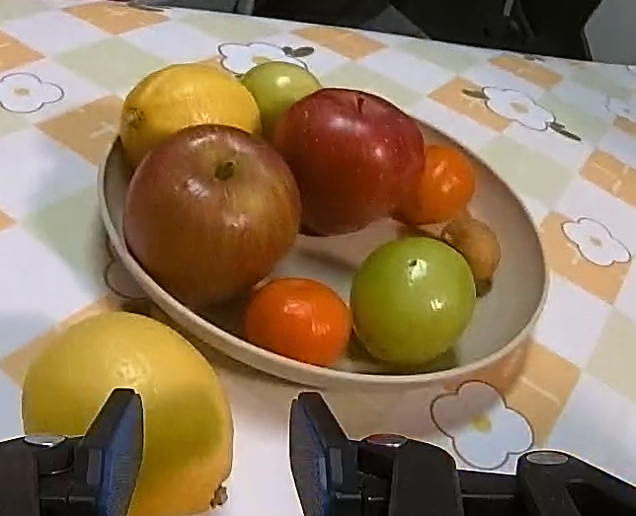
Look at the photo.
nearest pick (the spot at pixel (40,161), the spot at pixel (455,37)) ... spot at pixel (40,161)
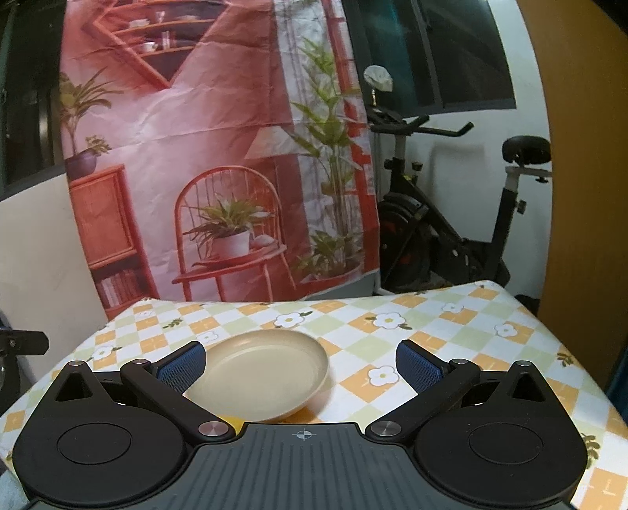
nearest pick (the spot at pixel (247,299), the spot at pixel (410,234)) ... spot at pixel (247,299)
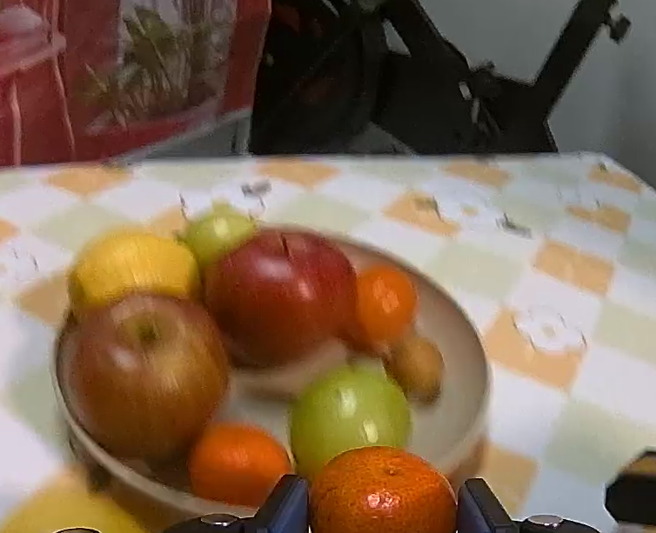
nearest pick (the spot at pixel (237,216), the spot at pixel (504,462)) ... spot at pixel (504,462)
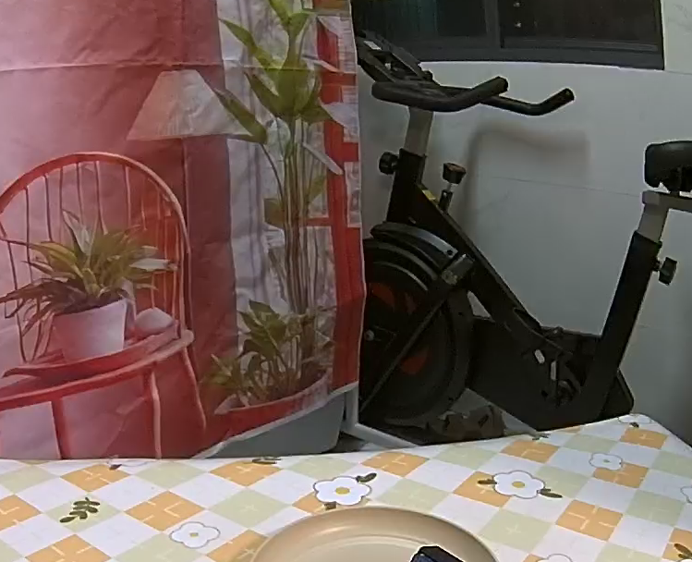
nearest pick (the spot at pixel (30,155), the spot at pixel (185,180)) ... spot at pixel (30,155)
